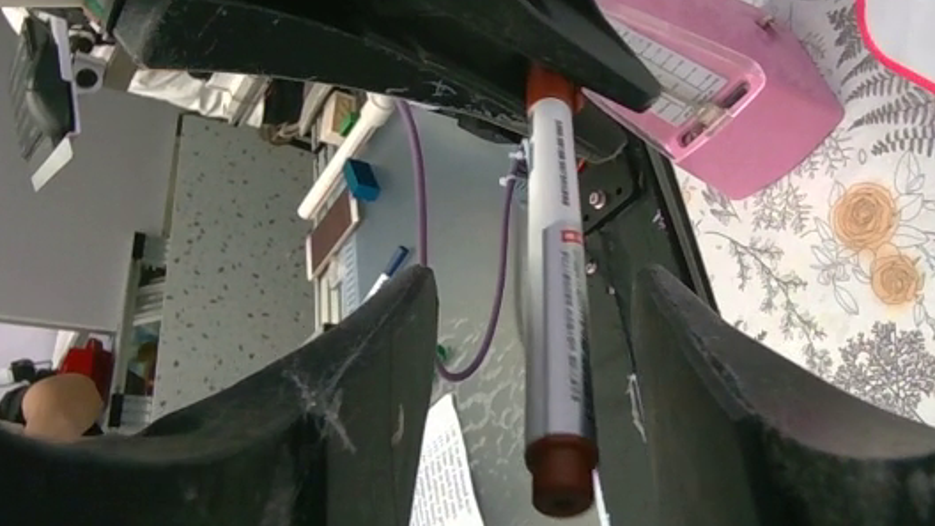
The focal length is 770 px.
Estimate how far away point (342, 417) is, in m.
0.080
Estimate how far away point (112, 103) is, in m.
2.485
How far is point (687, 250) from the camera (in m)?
0.543
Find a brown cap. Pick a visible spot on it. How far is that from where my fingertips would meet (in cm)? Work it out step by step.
Where the fingertips would meet: at (534, 275), depth ≈ 14.9 cm
Brown cap: at (565, 454), depth ≈ 10.6 cm
Forward = object depth − fingertip depth = 10.6 − 14.9 = -4.3 cm
Right of the fingertips ≈ 0.5 cm
Down from the fingertips ≈ 2.0 cm
Straight-line distance = √(forward² + right² + down²) = √((-4.3)² + 0.5² + 2.0²) = 4.8 cm
